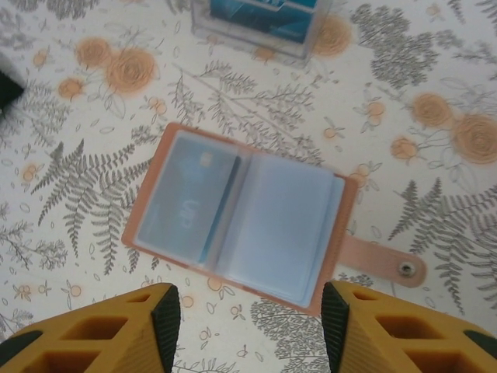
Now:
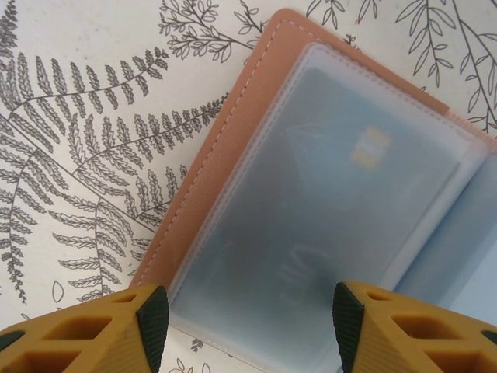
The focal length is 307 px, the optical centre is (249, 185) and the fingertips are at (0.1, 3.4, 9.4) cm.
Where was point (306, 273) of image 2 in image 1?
[191, 212]
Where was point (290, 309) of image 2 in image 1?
[187, 230]
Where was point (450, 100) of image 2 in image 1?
[238, 139]
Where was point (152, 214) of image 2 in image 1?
[131, 205]
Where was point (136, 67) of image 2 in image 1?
[124, 151]
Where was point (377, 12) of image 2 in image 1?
[204, 117]
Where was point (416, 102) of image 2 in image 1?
[221, 141]
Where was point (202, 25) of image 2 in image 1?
[145, 133]
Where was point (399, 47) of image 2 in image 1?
[215, 126]
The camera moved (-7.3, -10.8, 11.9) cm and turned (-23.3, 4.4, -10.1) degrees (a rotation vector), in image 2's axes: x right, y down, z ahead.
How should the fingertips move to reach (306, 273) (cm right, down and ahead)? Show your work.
Match in image 1: (191, 212)
Lens distortion: small
Without the rotation = (191, 212) rotated by (23.3, -4.4, 10.1) degrees = (169, 69)
Disparity in y = 69 - 273 = -204 px
Pixels from centre = 69 - 185 = -116 px
Depth = (focal length × move down - pixels from centre × move ahead) / disparity = (307 × (-10.8) - (-116) × 11.9) / (-204) = (-3315.6 - (-1380.4)) / (-204) = -1935.2 / (-204) = 9.5 cm
Right of the camera = (x - centre x) × depth / focal length = (306 - 249) × 9.5 / 307 = 1.8 cm
Down from the camera = (y - centre y) × depth / focal length = (273 - 185) × 9.5 / 307 = 2.7 cm
Offset = (right, down, depth) - fingertips = (1.8, 2.7, 9.5) - (0.1, 3.4, 9.4) = (1.7, -0.7, 0.1) cm
Is that point where the fingertips would close? yes
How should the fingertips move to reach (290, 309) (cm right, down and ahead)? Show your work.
Match in image 1: (187, 230)
Lens distortion: small
Without the rotation = (187, 230) rotated by (23.3, -4.4, 10.1) degrees = (164, 89)
Disparity in y = 89 - 309 = -220 px
Pixels from centre = 89 - 185 = -96 px
Depth = (focal length × move down - pixels from centre × move ahead) / disparity = (307 × (-10.8) - (-96) × 11.9) / (-220) = (-3315.6 - (-1142.4)) / (-220) = -2173.2 / (-220) = 9.9 cm
Right of the camera = (x - centre x) × depth / focal length = (290 - 249) × 9.9 / 307 = 1.3 cm
Down from the camera = (y - centre y) × depth / focal length = (309 - 185) × 9.9 / 307 = 4.0 cm
Offset = (right, down, depth) - fingertips = (1.3, 4.0, 9.9) - (0.1, 3.4, 9.4) = (1.2, 0.6, 0.5) cm
Is that point where the fingertips would close? yes
